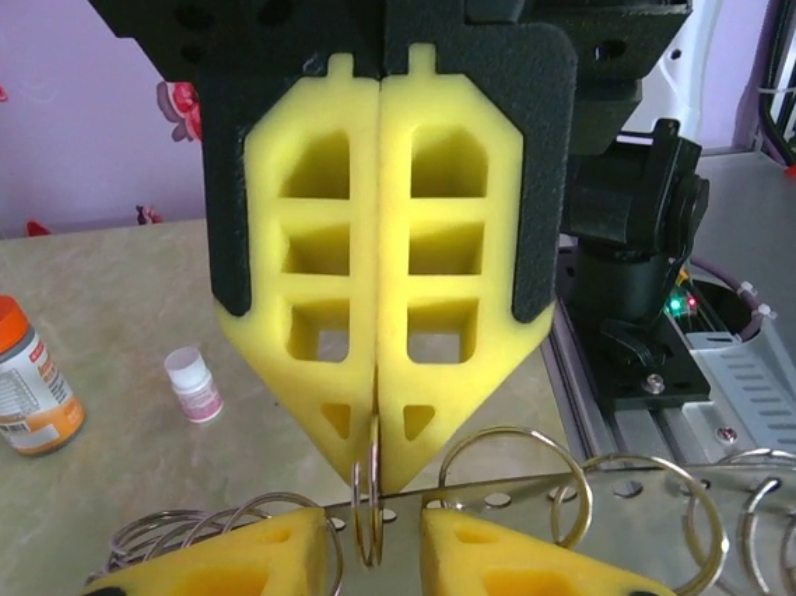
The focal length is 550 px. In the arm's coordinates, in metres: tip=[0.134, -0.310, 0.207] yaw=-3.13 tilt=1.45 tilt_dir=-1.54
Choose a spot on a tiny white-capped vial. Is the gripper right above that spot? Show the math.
Tiny white-capped vial: pixel (195, 384)
Going straight down, the gripper lands at: (372, 500)
Offset right in the picture ≈ -0.152 m
Offset up in the picture ≈ 0.226 m
Picture right, in the arm's axes = (cos(yaw), sin(yaw)) = (cos(-3.13), sin(-3.13)) = (-1.000, -0.012)
Picture up, in the arm's axes = (-sin(yaw), cos(yaw)) = (0.012, -1.000)
Move = offset right * picture right + offset up * picture up = -0.152 * (-1.000, -0.012) + 0.226 * (0.012, -1.000) = (0.155, -0.224) m
New position = tip + move = (0.134, -0.310) + (0.155, -0.224) = (0.289, -0.534) m
Distance to move = sqrt(0.155^2 + (-0.224)^2) = 0.272 m
Lined up (within 0.02 m)? 0.272 >= 0.02, so no
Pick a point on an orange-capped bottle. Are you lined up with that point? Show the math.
Orange-capped bottle: pixel (7, 375)
Going straight down, the gripper lands at: (372, 500)
Offset right in the picture ≈ -0.261 m
Offset up in the picture ≈ 0.204 m
Picture right, in the arm's axes = (cos(yaw), sin(yaw)) = (cos(-3.13), sin(-3.13)) = (-1.000, -0.012)
Picture up, in the arm's axes = (-sin(yaw), cos(yaw)) = (0.012, -1.000)
Move = offset right * picture right + offset up * picture up = -0.261 * (-1.000, -0.012) + 0.204 * (0.012, -1.000) = (0.263, -0.201) m
New position = tip + move = (0.134, -0.310) + (0.263, -0.201) = (0.397, -0.511) m
Distance to move = sqrt(0.263^2 + (-0.201)^2) = 0.331 m
Lined up (within 0.02 m)? 0.331 >= 0.02, so no
